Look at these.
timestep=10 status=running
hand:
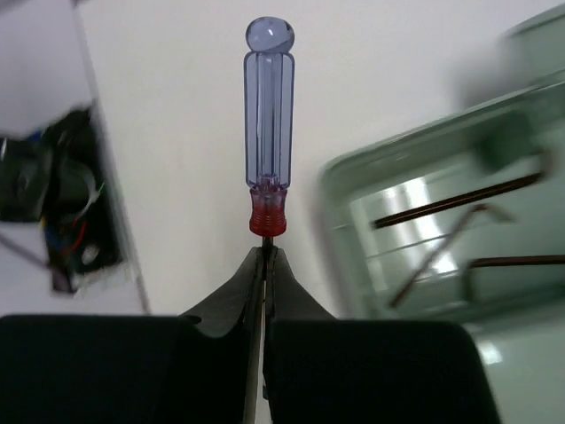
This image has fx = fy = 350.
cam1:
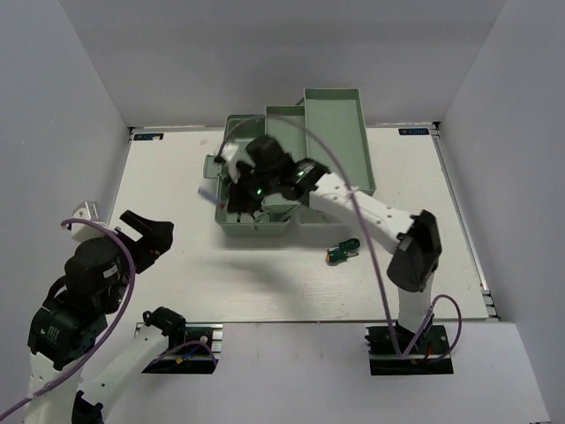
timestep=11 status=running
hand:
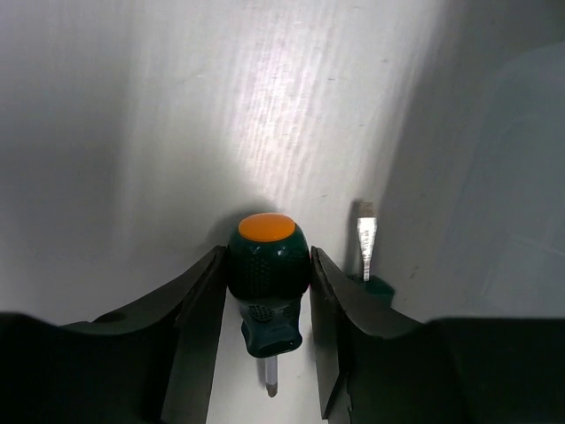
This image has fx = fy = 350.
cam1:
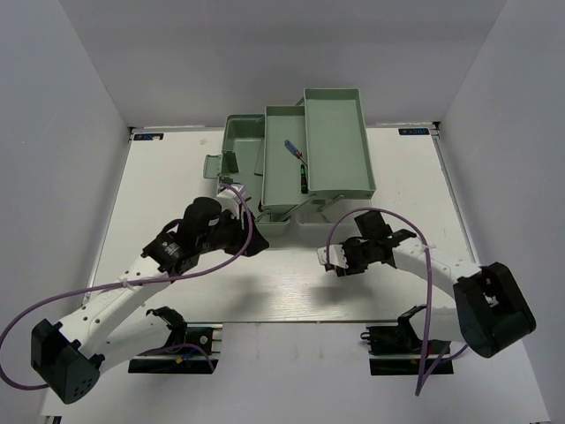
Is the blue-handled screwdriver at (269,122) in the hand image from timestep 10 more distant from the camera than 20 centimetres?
no

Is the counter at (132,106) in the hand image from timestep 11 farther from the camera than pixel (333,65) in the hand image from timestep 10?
no

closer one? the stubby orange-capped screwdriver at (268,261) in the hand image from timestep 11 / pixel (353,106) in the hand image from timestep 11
the stubby orange-capped screwdriver at (268,261) in the hand image from timestep 11

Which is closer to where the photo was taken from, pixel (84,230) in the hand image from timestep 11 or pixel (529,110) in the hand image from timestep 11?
pixel (84,230) in the hand image from timestep 11

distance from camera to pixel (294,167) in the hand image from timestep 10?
38.4 centimetres

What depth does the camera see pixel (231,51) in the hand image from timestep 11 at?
13.3 centimetres

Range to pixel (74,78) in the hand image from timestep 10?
45.9 centimetres

